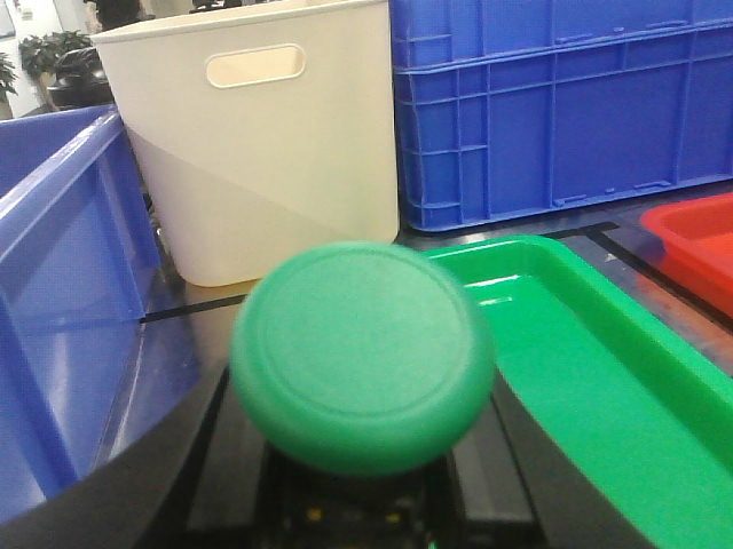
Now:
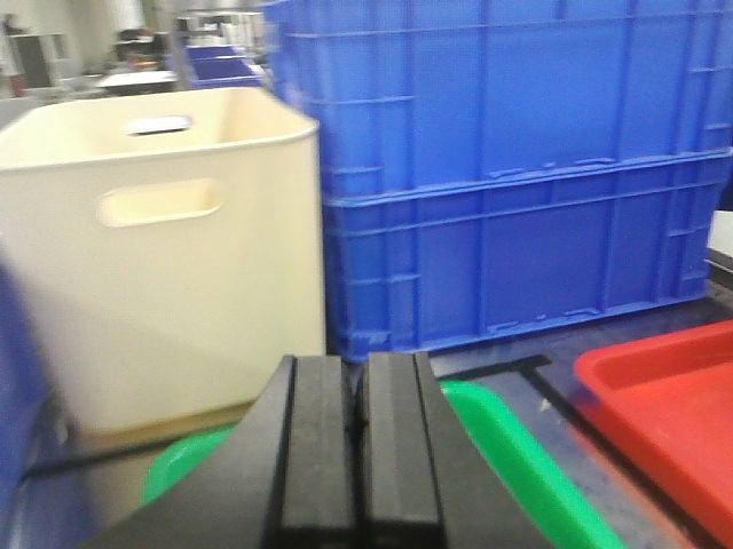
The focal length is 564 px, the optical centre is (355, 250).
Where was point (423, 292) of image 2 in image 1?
[491, 163]
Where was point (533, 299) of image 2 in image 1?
[602, 170]
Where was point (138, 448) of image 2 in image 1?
[238, 295]
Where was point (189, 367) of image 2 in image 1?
[279, 225]
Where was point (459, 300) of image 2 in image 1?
[528, 171]
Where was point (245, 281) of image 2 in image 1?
[326, 143]
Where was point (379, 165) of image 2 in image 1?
[449, 32]
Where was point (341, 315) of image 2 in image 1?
[413, 187]
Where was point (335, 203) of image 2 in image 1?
[405, 71]
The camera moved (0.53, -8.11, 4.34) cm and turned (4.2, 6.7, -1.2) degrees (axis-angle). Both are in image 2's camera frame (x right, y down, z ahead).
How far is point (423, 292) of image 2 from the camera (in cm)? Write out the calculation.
Same point in image 1: (491, 163)
Lens distortion: small
Corrected for the turn = (491, 163) rotated by (-4.2, -6.7, 1.2) degrees = (423, 208)
Shift in y = 208 - 292 = -84 px
Pixels from centre = 208 - 250 = -42 px
Depth = (focal length × move down - pixels from centre × move ahead) / shift = (564 × (-8.11) - (-42) × 4.34) / (-84) = (-4574.04 - (-182.28)) / (-84) = -4391.76 / (-84) = 52.3 cm
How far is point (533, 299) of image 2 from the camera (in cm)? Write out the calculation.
Same point in image 1: (602, 170)
Lens distortion: small
Corrected for the turn = (602, 170) rotated by (-4.2, -6.7, 1.2) degrees = (527, 219)
Shift in y = 219 - 299 = -80 px
Pixels from centre = 219 - 250 = -31 px
Depth = (focal length × move down - pixels from centre × move ahead) / shift = (564 × (-8.11) - (-31) × 4.34) / (-80) = (-4574.04 - (-134.54)) / (-80) = -4439.5 / (-80) = 55.5 cm
